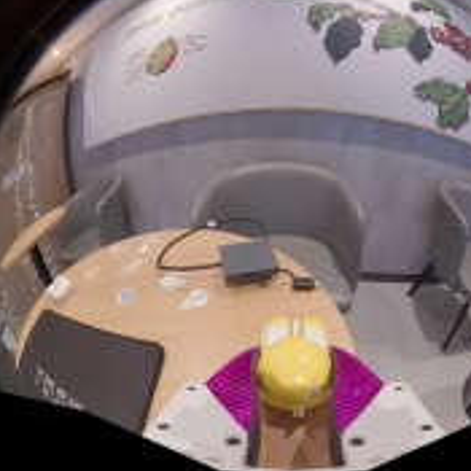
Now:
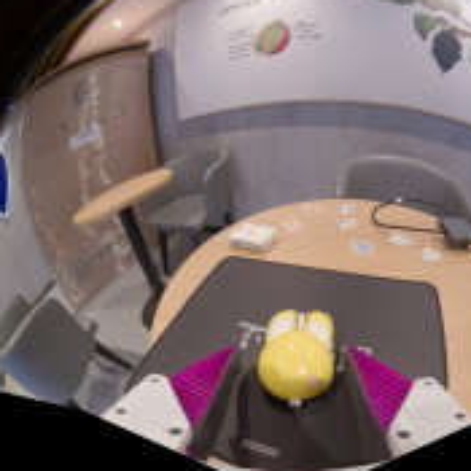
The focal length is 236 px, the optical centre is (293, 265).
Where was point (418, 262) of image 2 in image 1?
[172, 311]
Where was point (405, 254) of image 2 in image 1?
[162, 301]
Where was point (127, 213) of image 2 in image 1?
[35, 253]
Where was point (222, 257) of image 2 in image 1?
[43, 309]
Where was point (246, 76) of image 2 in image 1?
[137, 99]
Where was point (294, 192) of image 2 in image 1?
[184, 213]
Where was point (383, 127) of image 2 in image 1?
[265, 134]
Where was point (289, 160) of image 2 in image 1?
[176, 181]
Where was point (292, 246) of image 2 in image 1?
[79, 298]
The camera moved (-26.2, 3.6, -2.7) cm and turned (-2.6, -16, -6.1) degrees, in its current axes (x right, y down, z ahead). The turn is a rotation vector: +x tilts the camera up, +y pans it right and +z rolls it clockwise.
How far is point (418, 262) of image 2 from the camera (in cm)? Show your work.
Match in image 1: (172, 311)
Lens distortion: too large to triangulate
Depth: about 31.5 cm
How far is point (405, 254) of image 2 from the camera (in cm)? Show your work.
Match in image 1: (162, 301)
Lens distortion: too large to triangulate
Depth: about 33.3 cm
